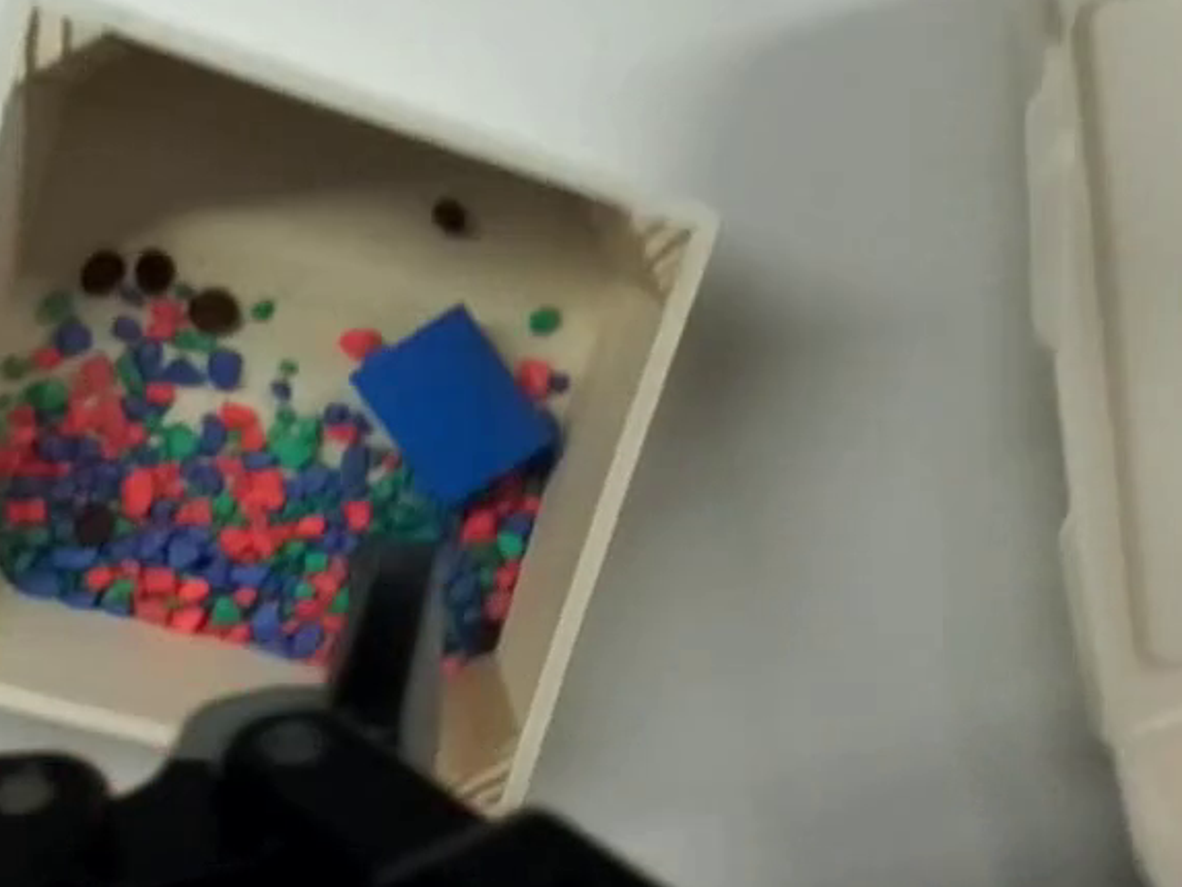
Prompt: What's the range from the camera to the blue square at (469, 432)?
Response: about 0.328 meters

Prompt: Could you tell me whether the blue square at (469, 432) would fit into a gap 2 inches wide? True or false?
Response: true

